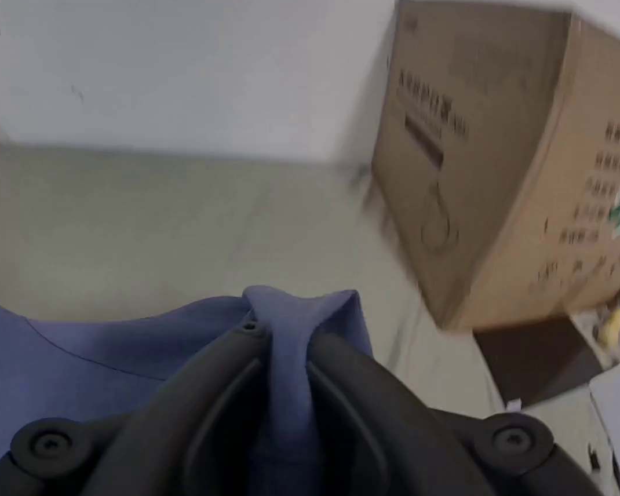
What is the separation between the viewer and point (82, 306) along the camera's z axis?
0.468 meters

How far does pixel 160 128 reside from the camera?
87.8 centimetres

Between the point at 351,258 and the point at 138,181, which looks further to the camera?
the point at 138,181

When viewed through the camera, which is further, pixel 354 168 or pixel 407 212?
pixel 354 168

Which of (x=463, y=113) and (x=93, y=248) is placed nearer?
(x=463, y=113)

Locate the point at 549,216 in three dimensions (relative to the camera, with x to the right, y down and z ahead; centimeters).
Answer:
(36.3, -2.6, 42.1)

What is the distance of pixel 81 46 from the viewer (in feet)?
2.202

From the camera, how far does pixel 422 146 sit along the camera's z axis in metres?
0.663

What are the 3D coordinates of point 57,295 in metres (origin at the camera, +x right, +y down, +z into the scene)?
(-0.432, 0.109, 0.466)

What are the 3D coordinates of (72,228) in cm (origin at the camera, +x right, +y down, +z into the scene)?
(-51.1, -1.6, 59.3)

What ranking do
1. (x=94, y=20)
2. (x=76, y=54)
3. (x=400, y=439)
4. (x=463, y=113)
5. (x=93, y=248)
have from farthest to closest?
(x=76, y=54)
(x=94, y=20)
(x=93, y=248)
(x=463, y=113)
(x=400, y=439)

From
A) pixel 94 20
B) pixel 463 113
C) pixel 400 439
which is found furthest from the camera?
pixel 94 20

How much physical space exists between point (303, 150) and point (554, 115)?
0.758m

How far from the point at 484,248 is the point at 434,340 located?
18.2cm

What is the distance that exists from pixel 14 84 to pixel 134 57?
0.494 meters

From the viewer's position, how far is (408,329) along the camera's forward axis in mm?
555

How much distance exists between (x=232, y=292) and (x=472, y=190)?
0.433 meters

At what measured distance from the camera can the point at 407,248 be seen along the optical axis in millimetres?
720

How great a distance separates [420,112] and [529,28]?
1.185 ft

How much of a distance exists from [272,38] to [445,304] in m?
0.759

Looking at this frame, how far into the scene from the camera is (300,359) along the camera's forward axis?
9.2 centimetres

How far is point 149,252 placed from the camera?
1.950ft

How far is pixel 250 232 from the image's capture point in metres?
0.691
